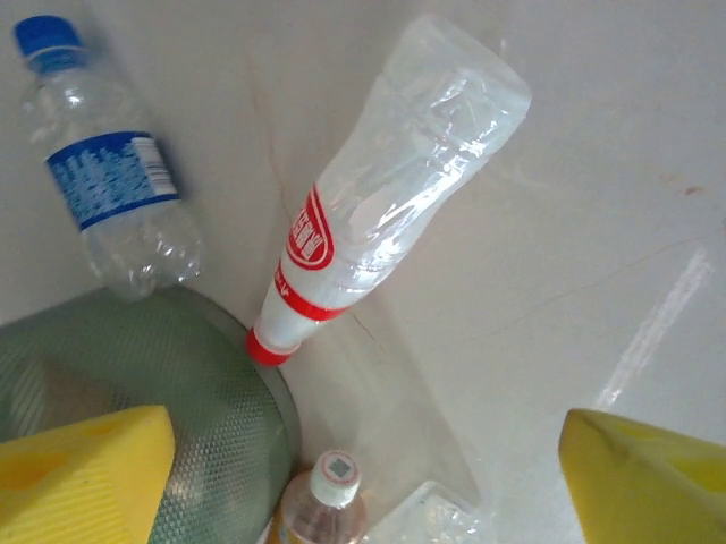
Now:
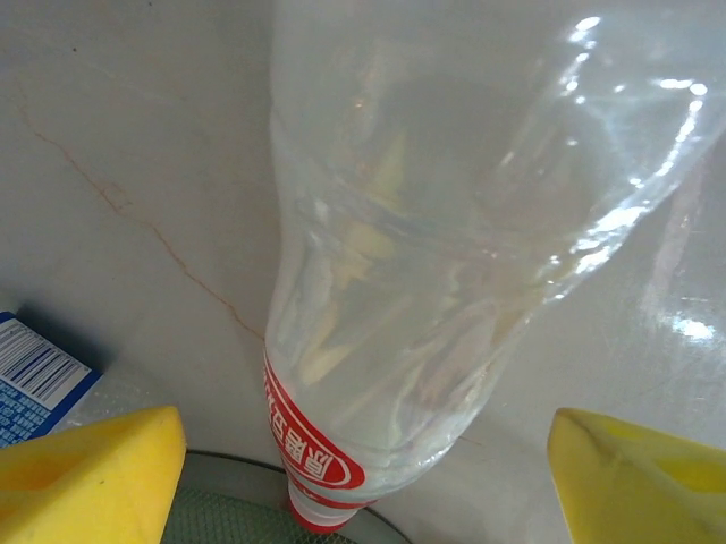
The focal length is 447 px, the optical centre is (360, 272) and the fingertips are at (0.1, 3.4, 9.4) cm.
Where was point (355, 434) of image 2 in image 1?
[341, 227]
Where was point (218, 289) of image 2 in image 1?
[284, 168]
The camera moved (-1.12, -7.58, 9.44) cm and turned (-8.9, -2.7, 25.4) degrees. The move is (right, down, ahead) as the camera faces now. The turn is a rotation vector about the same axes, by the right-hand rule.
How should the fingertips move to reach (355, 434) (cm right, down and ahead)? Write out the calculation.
In image 1: (341, 227)
Lens distortion: small
With the camera's turn undone = (341, 227) rotated by (8.9, 2.7, -25.4) degrees = (328, 166)
Shift in y = 166 - 434 = -268 px
Pixels from centre = 166 - 272 = -106 px
Depth = (focal length · move down - pixels from centre · move ahead) / shift = (447 · (-7.58) - (-106) · 9.44) / (-268) = (-3388.26 - (-1000.64)) / (-268) = -2387.62 / (-268) = 8.9 cm
Right of the camera = (x - centre x) · depth / focal length = (355 - 360) · 8.9 / 447 = -0.1 cm
Down from the camera = (y - centre y) · depth / focal length = (434 - 272) · 8.9 / 447 = 3.2 cm
From the fingertips = (right, down, depth) - fingertips = (-0.1, 3.2, 8.9) - (0.1, 3.4, 9.4) = (-0.2, -0.2, -0.5) cm
Is that point where the fingertips would close? yes
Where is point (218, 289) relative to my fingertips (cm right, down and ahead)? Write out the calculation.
In image 1: (284, 168)
Lens distortion: small
With the camera's turn undone = (284, 168) rotated by (8.9, 2.7, -25.4) degrees = (248, 136)
Shift in y = 136 - 289 = -153 px
Pixels from centre = 136 - 272 = -136 px
Depth = (focal length · move down - pixels from centre · move ahead) / shift = (447 · (-7.58) - (-136) · 9.44) / (-153) = (-3388.26 - (-1283.84)) / (-153) = -2104.42 / (-153) = 13.8 cm
Right of the camera = (x - centre x) · depth / focal length = (218 - 360) · 13.8 / 447 = -4.4 cm
Down from the camera = (y - centre y) · depth / focal length = (289 - 272) · 13.8 / 447 = 0.5 cm
From the fingertips = (right, down, depth) - fingertips = (-4.4, 0.5, 13.8) - (0.1, 3.4, 9.4) = (-4.5, -2.9, 4.4) cm
Is that point where the fingertips would close? no
